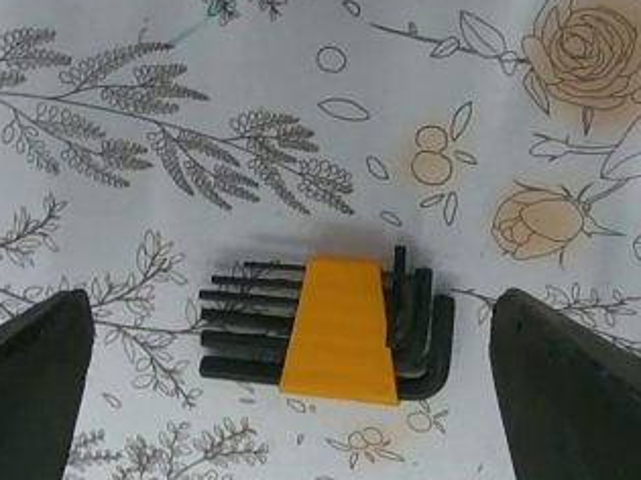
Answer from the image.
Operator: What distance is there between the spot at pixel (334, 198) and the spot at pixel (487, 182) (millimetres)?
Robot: about 34 millimetres
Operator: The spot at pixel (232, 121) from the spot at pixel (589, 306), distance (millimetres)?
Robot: about 91 millimetres
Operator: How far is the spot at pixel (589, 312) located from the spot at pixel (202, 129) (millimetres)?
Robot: about 97 millimetres
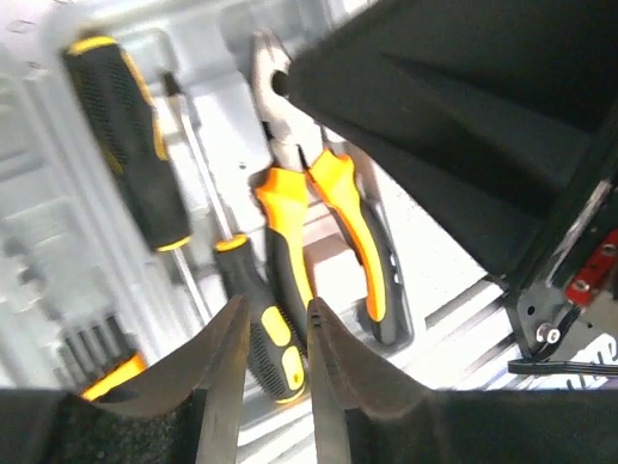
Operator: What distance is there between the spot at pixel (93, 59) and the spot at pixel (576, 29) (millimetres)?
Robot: about 154 millimetres
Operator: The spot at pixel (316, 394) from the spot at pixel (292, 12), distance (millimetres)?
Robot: about 172 millimetres
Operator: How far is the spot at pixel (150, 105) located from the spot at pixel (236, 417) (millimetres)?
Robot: about 124 millimetres
